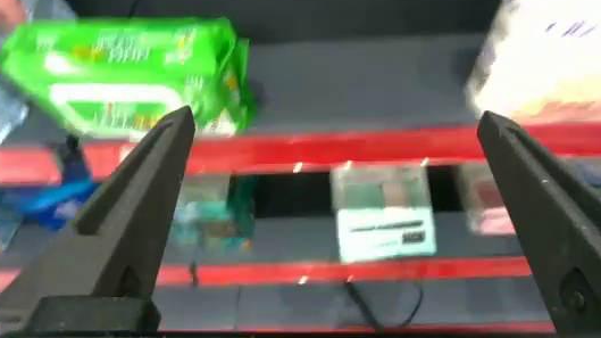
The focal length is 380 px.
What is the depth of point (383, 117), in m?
0.385
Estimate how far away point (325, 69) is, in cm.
42.5
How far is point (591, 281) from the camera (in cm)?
8.0
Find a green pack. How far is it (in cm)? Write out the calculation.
Position in the image: (118, 72)
Edges: (13, 81), (247, 77)
Size in pixels = sqrt((247 - 13)^2 + (81 - 77)^2) = 234 px
Real size ≈ 19.6 cm
Depth = focal length * real size / size in pixels = 380 * 19.6 / 234 = 31.8 cm
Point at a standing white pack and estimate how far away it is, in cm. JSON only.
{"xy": [578, 36], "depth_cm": 28.2}
